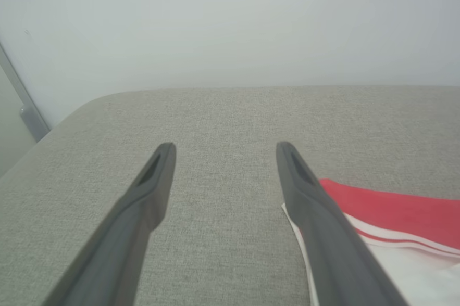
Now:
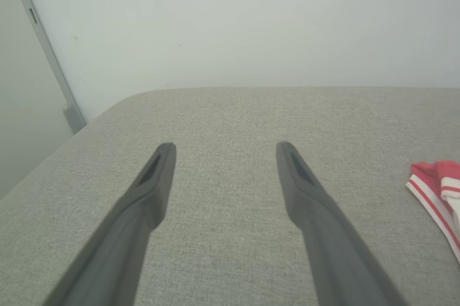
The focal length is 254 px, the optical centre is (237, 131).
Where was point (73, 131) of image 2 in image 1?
[34, 136]
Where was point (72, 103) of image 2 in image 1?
[30, 106]
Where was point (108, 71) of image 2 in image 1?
[67, 69]
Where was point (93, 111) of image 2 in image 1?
[55, 114]
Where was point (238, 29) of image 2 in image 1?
[209, 23]
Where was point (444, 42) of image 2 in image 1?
[421, 37]
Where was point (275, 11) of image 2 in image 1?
[248, 3]
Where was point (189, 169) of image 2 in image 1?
hidden
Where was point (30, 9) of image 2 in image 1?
out of view
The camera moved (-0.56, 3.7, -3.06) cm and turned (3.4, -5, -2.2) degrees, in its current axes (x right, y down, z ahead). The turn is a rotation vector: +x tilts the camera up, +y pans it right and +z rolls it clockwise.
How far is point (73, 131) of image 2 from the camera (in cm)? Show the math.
In image 1: (34, 136)
Lens distortion: too large to triangulate
Depth ≈ 82.6 cm
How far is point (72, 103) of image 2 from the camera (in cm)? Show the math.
In image 1: (30, 106)
Lens distortion: too large to triangulate
Depth ≈ 81.6 cm
